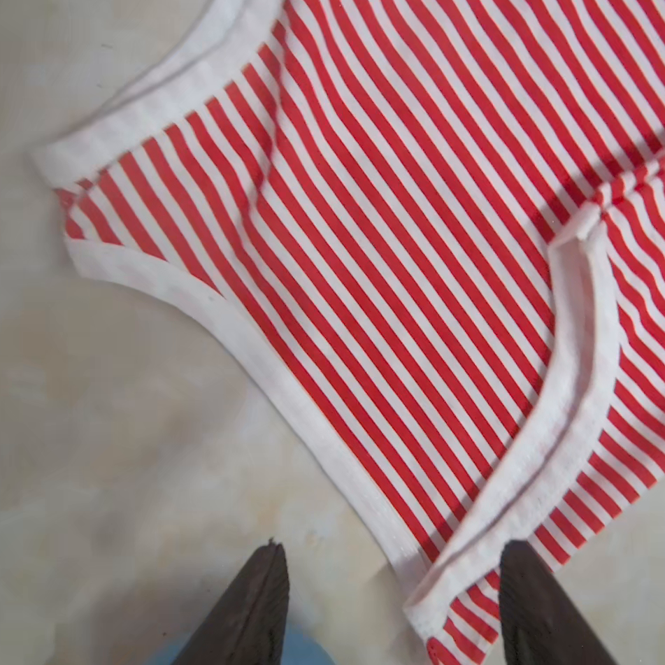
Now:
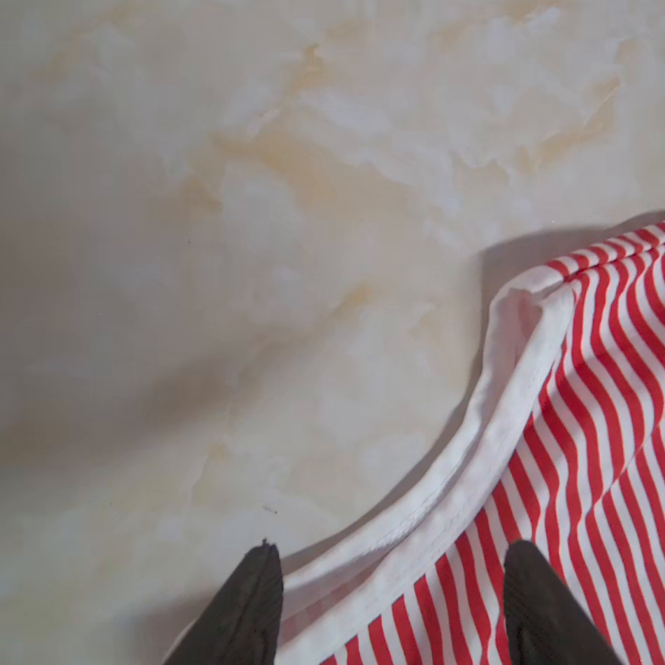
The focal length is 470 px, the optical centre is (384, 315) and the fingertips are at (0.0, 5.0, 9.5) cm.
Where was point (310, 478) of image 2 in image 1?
[131, 15]
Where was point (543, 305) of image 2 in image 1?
out of view
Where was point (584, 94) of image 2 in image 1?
out of view
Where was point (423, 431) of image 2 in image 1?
out of view
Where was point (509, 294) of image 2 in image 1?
out of view
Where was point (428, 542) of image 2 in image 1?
[244, 37]
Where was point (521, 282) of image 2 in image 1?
out of view
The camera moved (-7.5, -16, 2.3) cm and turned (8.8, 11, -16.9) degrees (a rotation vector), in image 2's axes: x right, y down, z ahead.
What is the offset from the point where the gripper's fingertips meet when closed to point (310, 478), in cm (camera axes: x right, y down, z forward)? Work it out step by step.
Same point in image 1: (131, 15)
Lens distortion: small
Without the rotation = (131, 15) rotated by (-8.8, -11, 16.9) degrees = (129, 11)
Parallax in y = 11 - 478 = -467 px
Pixels from centre = 11 - 315 = -304 px
Depth = (focal length · move down - pixels from centre · move ahead) / parallax = (470 · (-16) - (-304) · 2.3) / (-467) = (-7520 - (-699.2)) / (-467) = -6820.8 / (-467) = 14.6 cm
Right of the camera ≈ -2.3 cm
Down from the camera ≈ 4.8 cm
From the fingertips = (right, down, depth) - fingertips = (-2.3, 4.8, 14.6) - (0.0, 5.0, 9.5) = (-2.3, -0.2, 5.1) cm
If I closed now, would that point be between the fingertips? no
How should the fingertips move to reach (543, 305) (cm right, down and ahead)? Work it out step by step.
Same point in image 1: out of view, so can't triangulate
Depth by eye ≈ 15.5 cm
Right of the camera = (x - centre x) · depth / focal length = (543 - 384) · 15.5 / 470 = 5.2 cm
Down from the camera = (y - centre y) · depth / focal length = (305 - 315) · 15.5 / 470 = -0.3 cm
From the fingertips = (right, down, depth) - fingertips = (5.2, -0.3, 15.5) - (0.0, 5.0, 9.5) = (5.2, -5.3, 6.0) cm
If I closed now, would that point be between the fingertips? no
